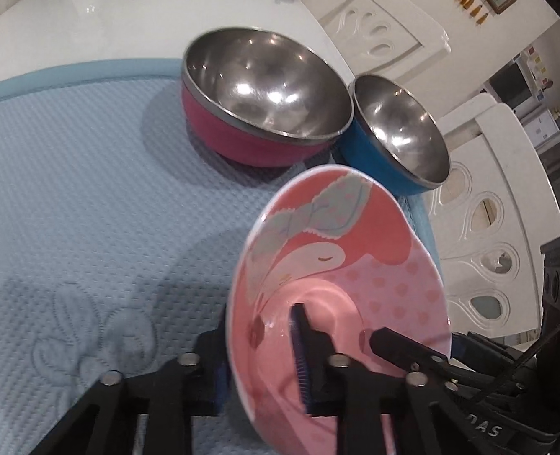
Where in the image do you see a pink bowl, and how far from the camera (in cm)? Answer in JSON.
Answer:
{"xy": [349, 267], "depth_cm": 16.3}

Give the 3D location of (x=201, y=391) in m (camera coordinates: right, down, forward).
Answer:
(-0.023, 0.049, 0.063)

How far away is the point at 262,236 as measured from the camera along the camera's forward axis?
0.09 m

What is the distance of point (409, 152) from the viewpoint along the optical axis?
0.740 feet

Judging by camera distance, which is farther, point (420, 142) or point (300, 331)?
point (420, 142)

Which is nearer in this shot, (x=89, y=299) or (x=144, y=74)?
(x=89, y=299)

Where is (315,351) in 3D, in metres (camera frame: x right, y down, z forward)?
(0.013, 0.044, 0.085)

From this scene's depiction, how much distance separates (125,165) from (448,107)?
43.3 centimetres

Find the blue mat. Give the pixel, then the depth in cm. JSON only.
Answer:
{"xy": [56, 175], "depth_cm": 12.1}

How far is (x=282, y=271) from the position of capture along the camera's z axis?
0.471 ft

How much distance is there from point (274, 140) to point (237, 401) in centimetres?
15.1

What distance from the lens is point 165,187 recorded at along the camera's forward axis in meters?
0.15

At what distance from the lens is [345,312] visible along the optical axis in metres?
0.16

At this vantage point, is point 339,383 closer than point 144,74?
Yes

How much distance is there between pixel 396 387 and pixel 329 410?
0.92 inches

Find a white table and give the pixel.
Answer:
(97,16)

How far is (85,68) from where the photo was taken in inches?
6.04

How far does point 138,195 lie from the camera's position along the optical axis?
0.14m

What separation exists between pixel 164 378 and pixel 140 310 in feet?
0.23

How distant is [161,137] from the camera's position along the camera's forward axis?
0.16m
